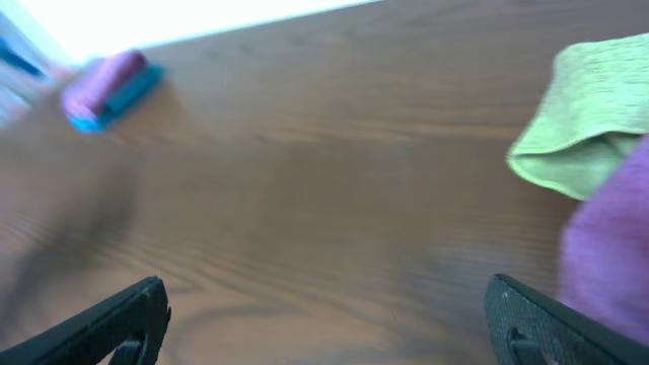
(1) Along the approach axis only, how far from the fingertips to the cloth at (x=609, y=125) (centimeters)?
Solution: Approx. 12.2 centimeters.
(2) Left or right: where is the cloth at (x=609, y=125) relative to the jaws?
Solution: Right.
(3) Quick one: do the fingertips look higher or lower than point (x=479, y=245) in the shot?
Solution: Lower.
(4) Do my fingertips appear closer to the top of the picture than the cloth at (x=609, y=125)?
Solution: No.
